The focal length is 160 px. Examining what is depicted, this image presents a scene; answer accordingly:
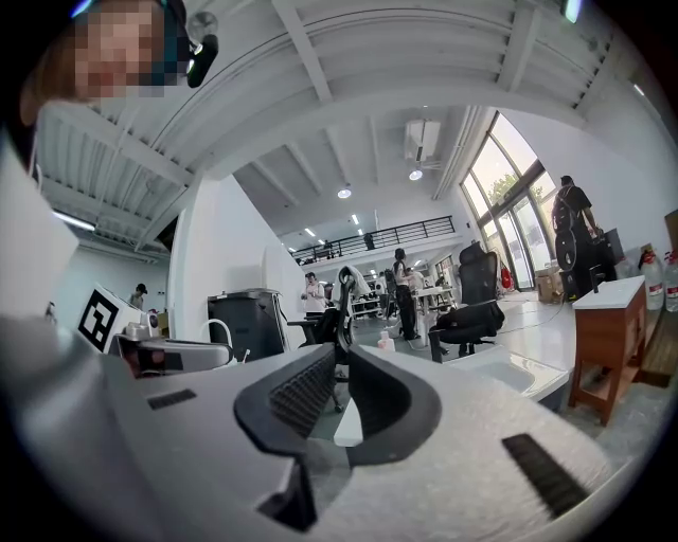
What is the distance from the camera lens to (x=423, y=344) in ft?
6.805

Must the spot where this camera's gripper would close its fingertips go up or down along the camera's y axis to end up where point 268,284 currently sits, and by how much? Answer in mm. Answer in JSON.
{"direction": "down", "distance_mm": 251}

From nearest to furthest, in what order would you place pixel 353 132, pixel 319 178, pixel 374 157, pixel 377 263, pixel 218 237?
pixel 218 237
pixel 353 132
pixel 374 157
pixel 319 178
pixel 377 263

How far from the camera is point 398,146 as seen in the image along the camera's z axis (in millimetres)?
4494

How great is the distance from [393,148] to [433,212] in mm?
2989

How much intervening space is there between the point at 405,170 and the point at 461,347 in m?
6.442

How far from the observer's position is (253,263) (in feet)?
9.648

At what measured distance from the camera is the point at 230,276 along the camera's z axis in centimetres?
227.2

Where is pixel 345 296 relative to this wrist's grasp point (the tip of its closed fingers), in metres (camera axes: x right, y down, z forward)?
(0.037, 0.214, 1.171)

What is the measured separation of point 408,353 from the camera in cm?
191.0

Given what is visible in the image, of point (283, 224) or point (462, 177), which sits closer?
point (462, 177)

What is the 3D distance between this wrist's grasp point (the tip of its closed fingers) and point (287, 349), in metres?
1.652

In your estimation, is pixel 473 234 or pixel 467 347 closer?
pixel 467 347

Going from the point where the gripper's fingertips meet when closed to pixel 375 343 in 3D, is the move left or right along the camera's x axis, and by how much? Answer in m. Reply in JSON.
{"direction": "right", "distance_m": 0.620}

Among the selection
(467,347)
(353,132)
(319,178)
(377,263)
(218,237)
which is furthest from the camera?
(377,263)

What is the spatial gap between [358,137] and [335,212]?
10.015 feet

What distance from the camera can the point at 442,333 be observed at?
3.769 ft

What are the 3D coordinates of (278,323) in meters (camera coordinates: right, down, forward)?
(-0.625, 0.577, 1.430)

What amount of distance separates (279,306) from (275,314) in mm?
113

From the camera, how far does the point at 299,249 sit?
7456 millimetres

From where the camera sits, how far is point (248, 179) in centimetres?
473.8

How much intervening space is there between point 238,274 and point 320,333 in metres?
2.089

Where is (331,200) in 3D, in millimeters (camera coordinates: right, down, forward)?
(-475, -2715, 6463)

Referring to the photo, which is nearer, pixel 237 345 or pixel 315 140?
pixel 237 345

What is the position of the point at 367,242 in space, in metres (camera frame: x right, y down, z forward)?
(1.041, -0.897, 6.547)

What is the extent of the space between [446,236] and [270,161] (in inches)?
272.59

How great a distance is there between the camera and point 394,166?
17.459 feet
